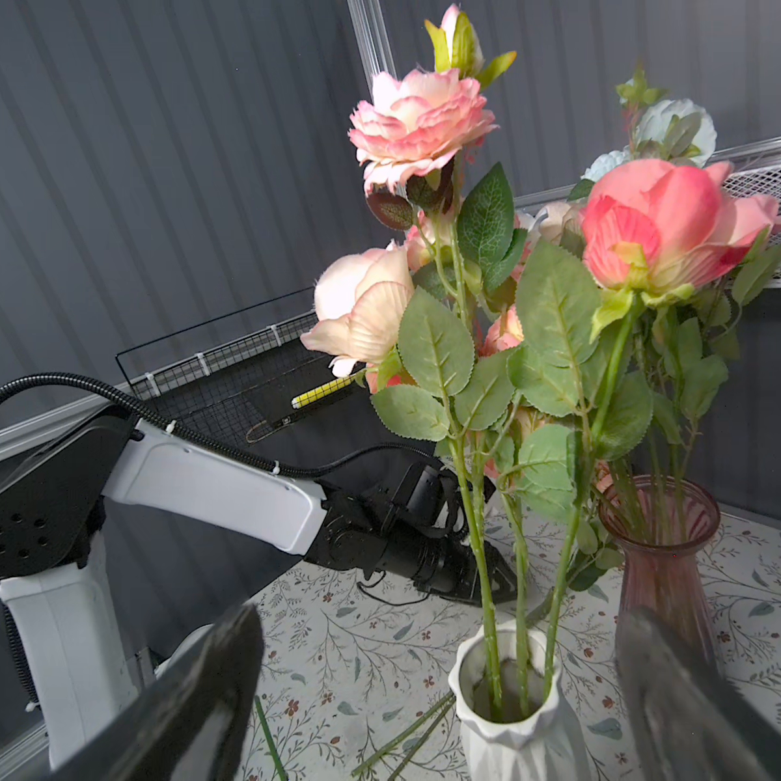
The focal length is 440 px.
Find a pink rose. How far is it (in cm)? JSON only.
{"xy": [426, 115], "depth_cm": 19.7}
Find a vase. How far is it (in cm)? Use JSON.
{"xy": [535, 750], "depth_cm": 25.1}
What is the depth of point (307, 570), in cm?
77.5
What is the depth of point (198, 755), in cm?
6.8
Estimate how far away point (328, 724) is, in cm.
52.0
